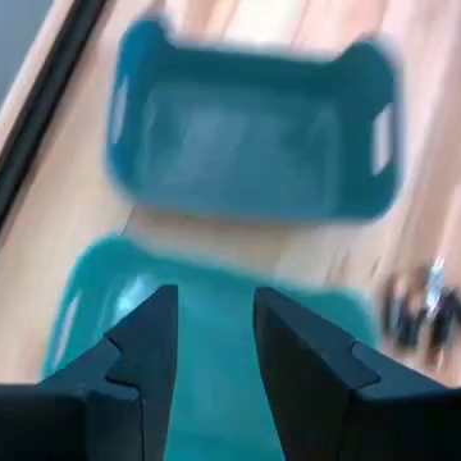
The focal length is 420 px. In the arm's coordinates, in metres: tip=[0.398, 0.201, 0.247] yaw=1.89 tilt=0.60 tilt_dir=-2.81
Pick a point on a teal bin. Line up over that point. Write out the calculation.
Teal bin: at (252, 135)
Going straight down, the gripper lands at: (199, 330)
Error right in the image: about 0.050 m
Error up in the image: about 0.167 m
Image right, in the arm's axes = (cos(yaw), sin(yaw)) = (cos(1.89), sin(1.89)) = (-0.314, 0.949)
Image up, in the arm's axes = (-sin(yaw), cos(yaw)) = (-0.949, -0.314)
Move = error right * image right + error up * image up = 0.050 * (-0.314, 0.949) + 0.167 * (-0.949, -0.314) = (-0.174, -0.005) m
Target = tip + move = (0.398, 0.201) + (-0.174, -0.005) = (0.224, 0.196) m
Distance to move = sqrt((-0.174)^2 + (-0.005)^2) = 0.174 m
Lined up to begin with (within 0.02 m)? 0.174 >= 0.02, so no
